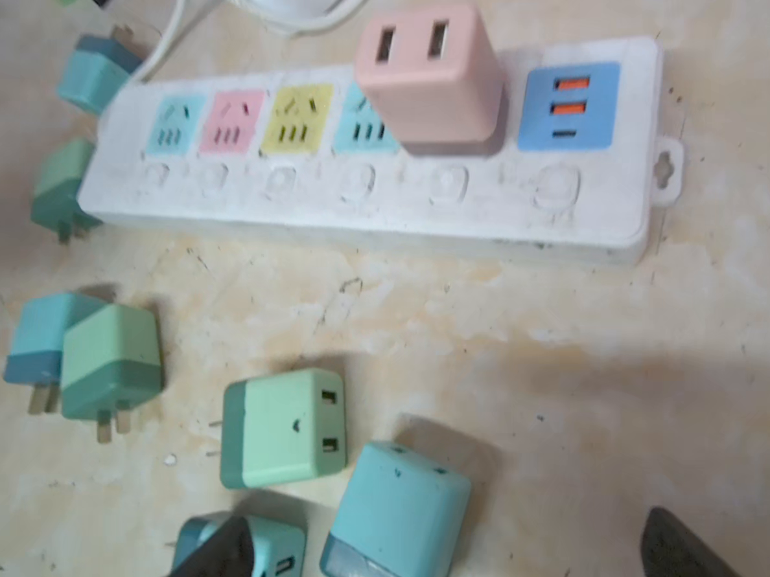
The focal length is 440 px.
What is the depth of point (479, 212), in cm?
16.3
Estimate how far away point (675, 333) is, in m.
0.158
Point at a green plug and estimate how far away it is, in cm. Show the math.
Pixel: (113, 363)
Endpoints: (111, 304), (111, 425)
Span in the image = 425 − 304 = 121 px
Actual span ≈ 5.9 cm
Distance from the camera = focal length × actual span ÷ span in the image = 440 × 5.9 ÷ 121 = 21.5 cm
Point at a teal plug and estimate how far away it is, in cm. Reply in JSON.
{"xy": [277, 539], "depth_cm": 16.8}
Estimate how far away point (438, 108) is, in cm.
14.3
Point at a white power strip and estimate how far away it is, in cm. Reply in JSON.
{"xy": [182, 171], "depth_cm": 22.6}
